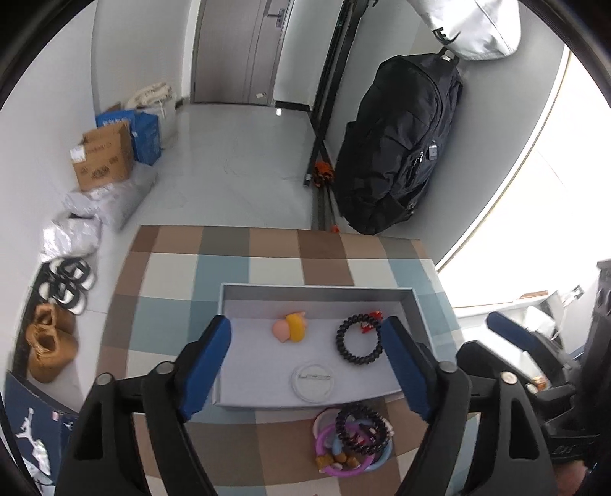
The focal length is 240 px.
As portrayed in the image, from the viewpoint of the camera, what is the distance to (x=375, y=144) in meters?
0.416

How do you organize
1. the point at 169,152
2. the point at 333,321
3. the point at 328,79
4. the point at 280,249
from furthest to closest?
the point at 328,79
the point at 169,152
the point at 280,249
the point at 333,321

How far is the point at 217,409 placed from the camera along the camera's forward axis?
0.543 feet

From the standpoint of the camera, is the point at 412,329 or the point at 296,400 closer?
the point at 296,400

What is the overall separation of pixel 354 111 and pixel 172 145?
111.8cm

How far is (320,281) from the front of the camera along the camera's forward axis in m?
0.282

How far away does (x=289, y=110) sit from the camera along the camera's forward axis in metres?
1.994

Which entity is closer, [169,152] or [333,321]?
[333,321]

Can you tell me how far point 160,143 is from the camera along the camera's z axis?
3.508ft

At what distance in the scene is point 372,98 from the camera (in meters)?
0.431

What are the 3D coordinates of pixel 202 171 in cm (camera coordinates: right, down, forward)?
(-53.1, -45.8, 107.4)

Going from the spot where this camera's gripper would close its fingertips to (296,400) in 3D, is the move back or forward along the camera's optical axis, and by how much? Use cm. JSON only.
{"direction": "forward", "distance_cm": 5.6}

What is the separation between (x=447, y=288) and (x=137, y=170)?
127.6 centimetres

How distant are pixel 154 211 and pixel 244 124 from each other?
44.71 inches

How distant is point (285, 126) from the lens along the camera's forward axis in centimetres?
169.1

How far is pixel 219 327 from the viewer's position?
98 mm

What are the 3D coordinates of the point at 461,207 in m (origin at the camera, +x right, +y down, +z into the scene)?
(0.308, -0.105, 0.381)

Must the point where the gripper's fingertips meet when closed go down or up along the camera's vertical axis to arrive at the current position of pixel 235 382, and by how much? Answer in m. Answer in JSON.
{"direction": "down", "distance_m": 0.075}

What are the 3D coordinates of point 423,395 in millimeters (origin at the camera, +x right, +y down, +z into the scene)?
(40, 46, 63)

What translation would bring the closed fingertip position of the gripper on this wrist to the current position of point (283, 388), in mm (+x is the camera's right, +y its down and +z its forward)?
(-19, 82, 61)

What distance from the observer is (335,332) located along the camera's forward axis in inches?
9.39

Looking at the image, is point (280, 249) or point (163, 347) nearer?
point (163, 347)

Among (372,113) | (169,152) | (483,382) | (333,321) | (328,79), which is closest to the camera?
(483,382)

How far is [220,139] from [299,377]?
1.568 m

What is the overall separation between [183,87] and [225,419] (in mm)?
2605

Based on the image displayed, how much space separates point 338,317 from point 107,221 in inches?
37.44

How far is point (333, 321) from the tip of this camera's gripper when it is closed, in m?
0.124
